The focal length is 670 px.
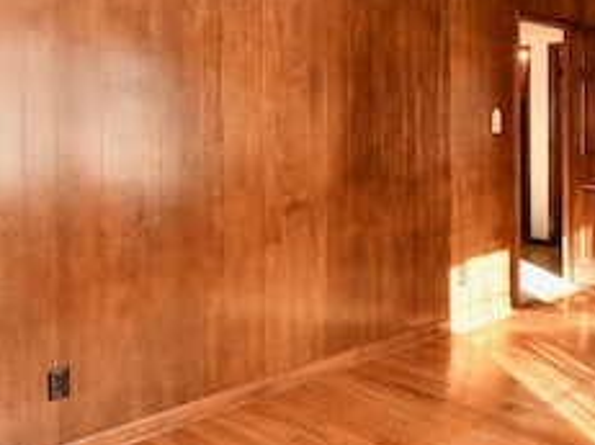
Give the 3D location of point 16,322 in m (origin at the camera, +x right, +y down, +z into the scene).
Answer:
(-1.04, 0.36, 3.22)

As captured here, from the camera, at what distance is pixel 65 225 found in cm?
326

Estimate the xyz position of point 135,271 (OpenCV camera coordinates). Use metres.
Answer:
(-0.67, 0.19, 3.47)

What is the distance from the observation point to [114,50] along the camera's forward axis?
10.7ft

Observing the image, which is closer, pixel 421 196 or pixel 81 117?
pixel 81 117

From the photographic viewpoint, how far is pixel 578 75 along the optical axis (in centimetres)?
520

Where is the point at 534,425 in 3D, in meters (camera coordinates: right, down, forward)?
(1.13, 0.96, 3.18)

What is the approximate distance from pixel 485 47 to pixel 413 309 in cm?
194

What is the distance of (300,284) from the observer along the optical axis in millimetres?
4002

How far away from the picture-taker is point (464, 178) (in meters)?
4.72

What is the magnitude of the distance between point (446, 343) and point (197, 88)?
2.29m

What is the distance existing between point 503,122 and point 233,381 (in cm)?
259

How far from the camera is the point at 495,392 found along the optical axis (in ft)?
11.8

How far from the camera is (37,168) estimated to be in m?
3.16

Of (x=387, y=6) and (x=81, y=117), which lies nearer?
(x=81, y=117)

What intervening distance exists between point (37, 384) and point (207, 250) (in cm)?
86

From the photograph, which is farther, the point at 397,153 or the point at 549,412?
the point at 397,153

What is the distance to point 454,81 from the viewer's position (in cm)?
455

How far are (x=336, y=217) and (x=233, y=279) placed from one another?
703 mm

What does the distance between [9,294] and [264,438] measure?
1.23m

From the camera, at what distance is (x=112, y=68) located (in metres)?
3.27
